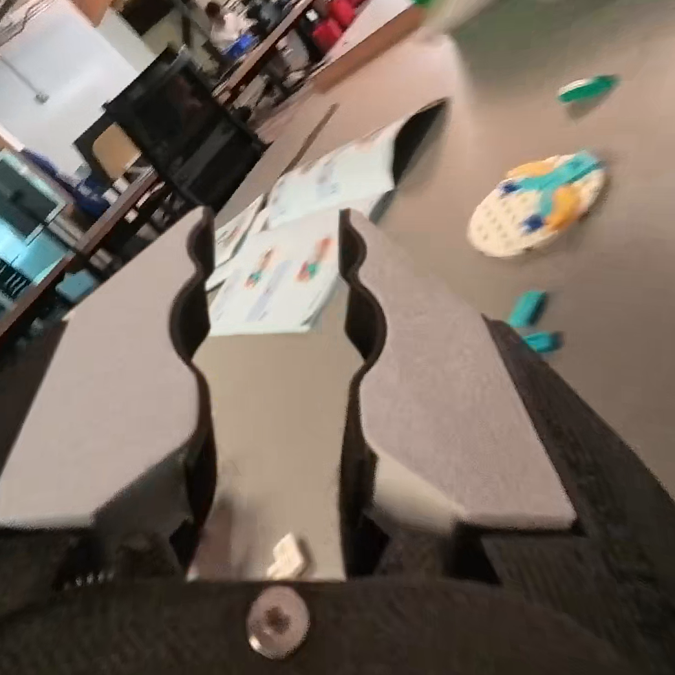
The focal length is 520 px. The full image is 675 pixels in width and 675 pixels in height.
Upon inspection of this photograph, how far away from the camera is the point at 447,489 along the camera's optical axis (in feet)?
0.234

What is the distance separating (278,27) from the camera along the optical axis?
293.5cm

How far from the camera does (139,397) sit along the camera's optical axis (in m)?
0.077

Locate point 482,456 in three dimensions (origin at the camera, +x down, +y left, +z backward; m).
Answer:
(0.015, -0.019, -0.076)

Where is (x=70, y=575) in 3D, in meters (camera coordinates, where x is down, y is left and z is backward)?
(0.026, 0.030, -0.059)

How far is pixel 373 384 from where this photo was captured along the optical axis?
3.32 inches

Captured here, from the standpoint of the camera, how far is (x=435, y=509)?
0.070m

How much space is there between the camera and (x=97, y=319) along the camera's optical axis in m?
0.090

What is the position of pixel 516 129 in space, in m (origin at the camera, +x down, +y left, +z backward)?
(-0.130, -0.107, -0.318)

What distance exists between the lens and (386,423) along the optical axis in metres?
0.079

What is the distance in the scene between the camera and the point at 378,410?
80mm

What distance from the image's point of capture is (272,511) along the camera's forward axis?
9.78 inches
